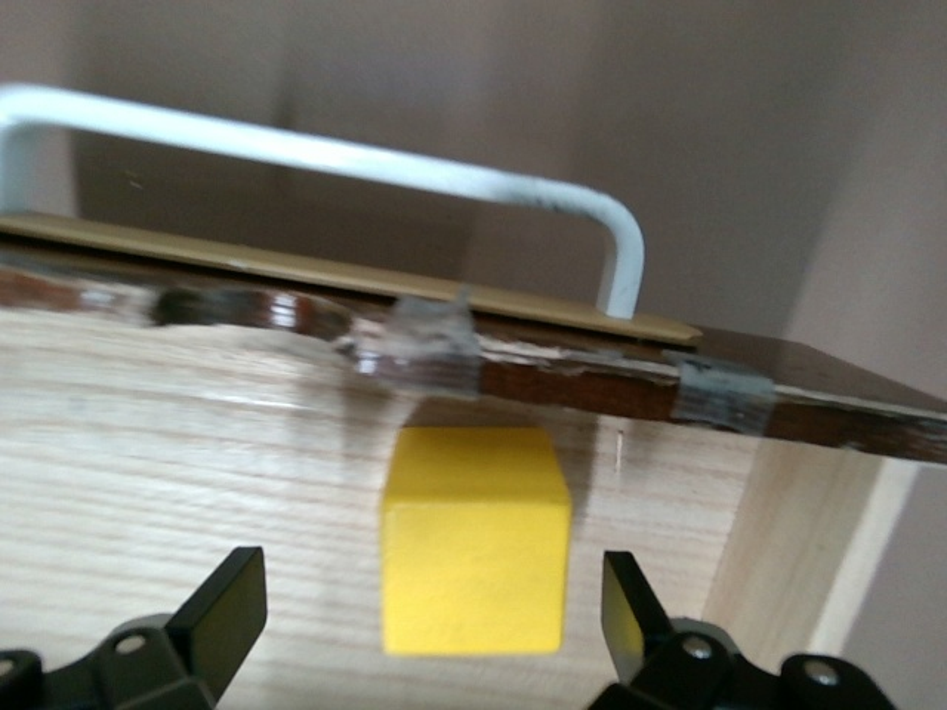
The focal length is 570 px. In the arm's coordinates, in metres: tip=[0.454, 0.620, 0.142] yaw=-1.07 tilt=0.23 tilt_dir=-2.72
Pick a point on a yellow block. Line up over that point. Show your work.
Yellow block: pixel (474, 542)
Where the gripper would land: (439, 565)
Gap right in the image: about 0.010 m
Gap up in the image: about 0.016 m
Image right, in the arm's axes = (cos(yaw), sin(yaw)) = (cos(-1.07), sin(-1.07)) = (0.480, -0.877)
Image up, in the arm's axes = (-sin(yaw), cos(yaw)) = (0.877, 0.480)
Move = gap right * image right + gap up * image up = 0.010 * (0.480, -0.877) + 0.016 * (0.877, 0.480) = (0.019, -0.001) m
New position = tip + move = (0.454, 0.620) + (0.019, -0.001) = (0.473, 0.619) m
Distance to move = sqrt(0.019^2 + (-0.001)^2) = 0.019 m
Lined up already (within 0.02 m)? 0.019 < 0.02, so yes
